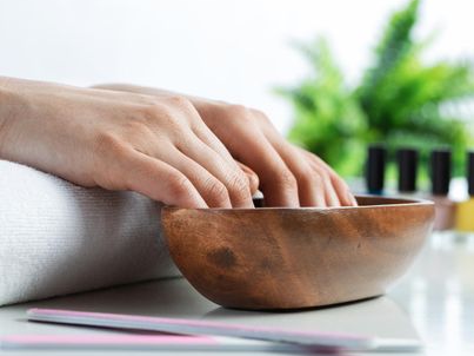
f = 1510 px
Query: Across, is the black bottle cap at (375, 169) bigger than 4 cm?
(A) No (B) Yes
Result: A
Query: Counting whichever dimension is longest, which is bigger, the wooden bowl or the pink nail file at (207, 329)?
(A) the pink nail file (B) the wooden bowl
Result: A
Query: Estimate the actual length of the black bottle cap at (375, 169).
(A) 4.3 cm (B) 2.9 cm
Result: A
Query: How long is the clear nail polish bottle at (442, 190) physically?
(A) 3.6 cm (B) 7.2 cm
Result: B
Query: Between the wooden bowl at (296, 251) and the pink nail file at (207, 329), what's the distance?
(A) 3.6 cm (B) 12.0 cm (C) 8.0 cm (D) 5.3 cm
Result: C
